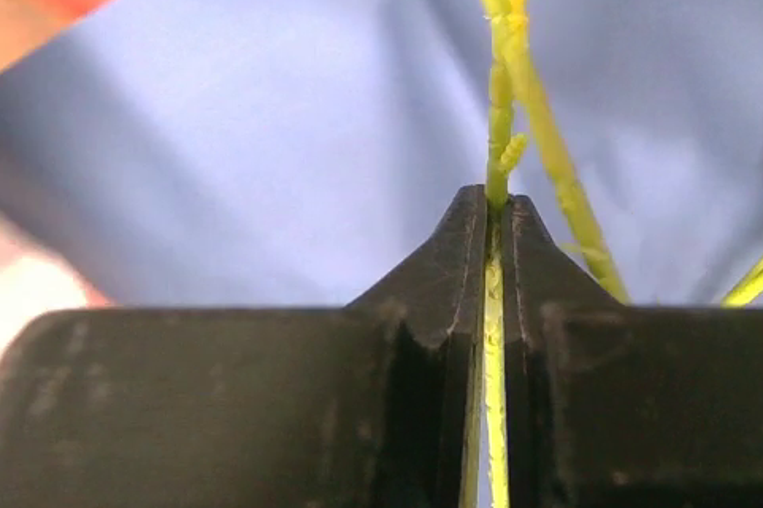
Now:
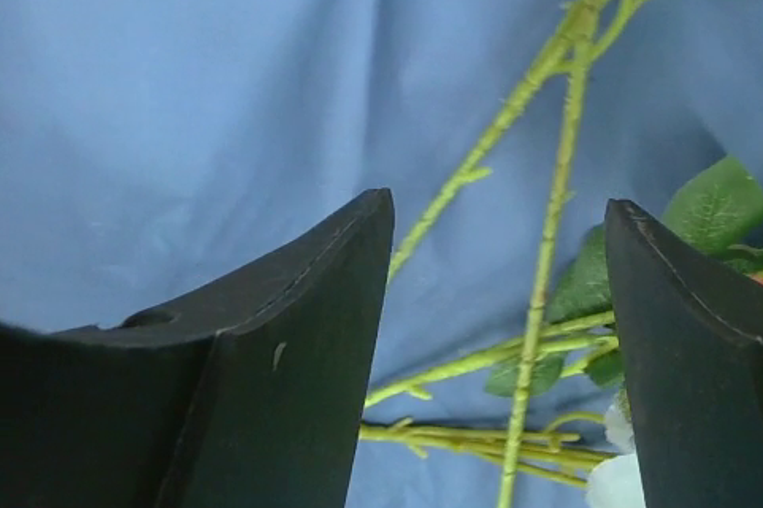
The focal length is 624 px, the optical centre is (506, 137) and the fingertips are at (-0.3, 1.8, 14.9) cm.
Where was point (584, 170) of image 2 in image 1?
[725, 38]
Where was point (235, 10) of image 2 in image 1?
[337, 108]
